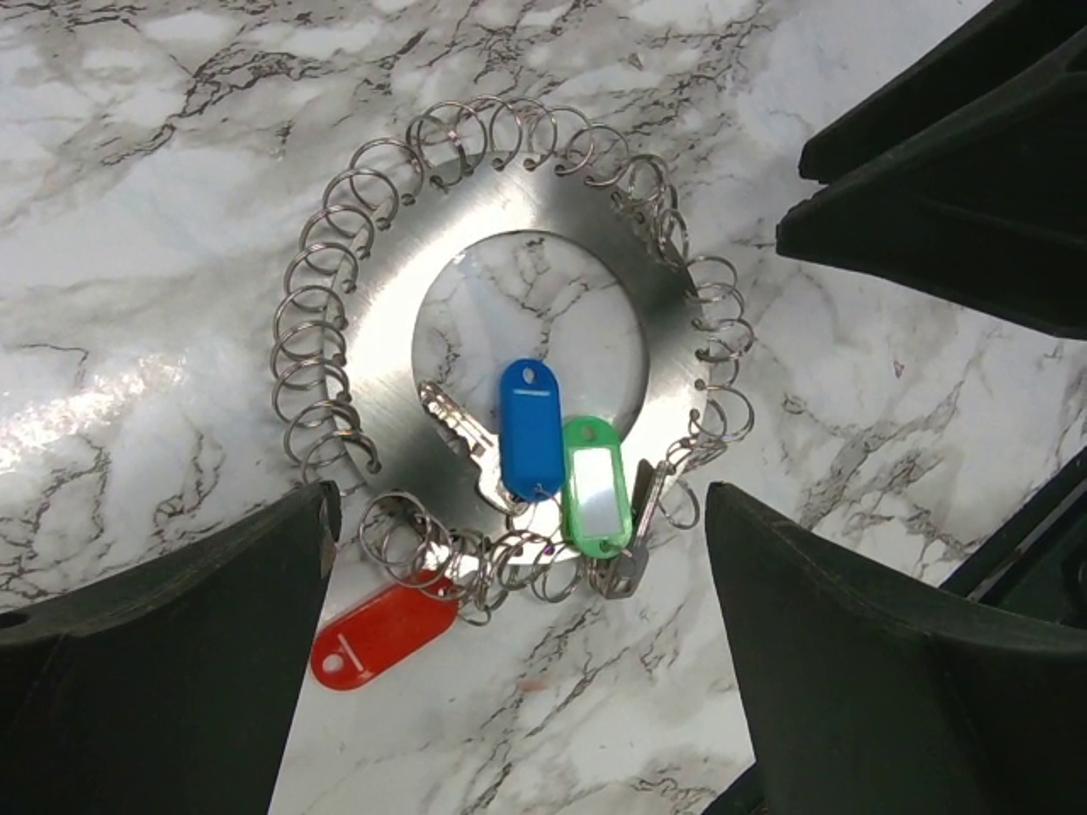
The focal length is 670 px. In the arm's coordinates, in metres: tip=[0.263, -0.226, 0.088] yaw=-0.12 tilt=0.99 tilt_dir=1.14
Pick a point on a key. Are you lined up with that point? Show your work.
Key: pixel (435, 399)
Going straight down, the gripper lands at: (433, 482)
Offset right in the picture ≈ 0.001 m
Offset up in the picture ≈ 0.027 m
Picture right, in the arm's axes = (cos(yaw), sin(yaw)) = (cos(-0.12), sin(-0.12)) = (0.993, -0.120)
Picture up, in the arm's axes = (-sin(yaw), cos(yaw)) = (0.120, 0.993)
Move = offset right × picture right + offset up × picture up = 0.001 × (0.993, -0.120) + 0.027 × (0.120, 0.993) = (0.004, 0.027) m
Goal = tip + move = (0.263, -0.226) + (0.004, 0.027) = (0.267, -0.199) m
Distance to move = √(0.004² + 0.027²) = 0.027 m
Lined up (within 0.02 m)? 0.027 ≥ 0.02, so no
